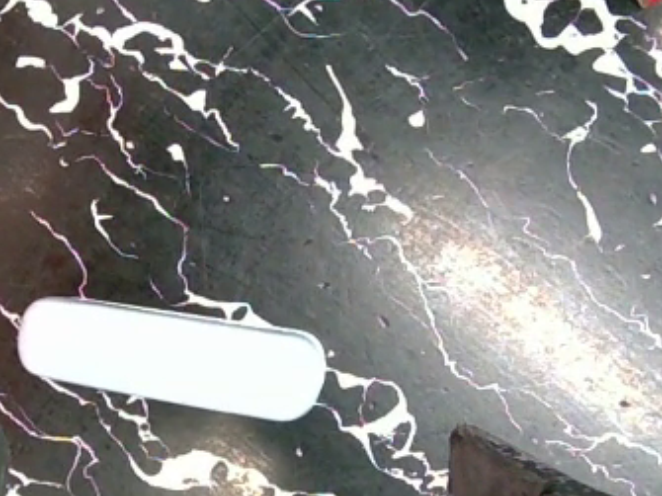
The z-distance from the camera to the point at x=354, y=72 is 300mm.
The distance between the lens and the point at x=489, y=465 is 127mm.
Seen from the camera, the point at x=429, y=151 lies at a depth of 298mm.
As the crow flies, the point at x=354, y=72 to the point at x=123, y=240 is 108mm.
From the look of it, the point at x=123, y=240 is 293mm from the camera.
The range from the camera to the point at x=291, y=281 is 293mm.
Looking through the camera, the point at x=170, y=145 is about 296mm away.
The depth of the point at x=451, y=313 is 294mm.
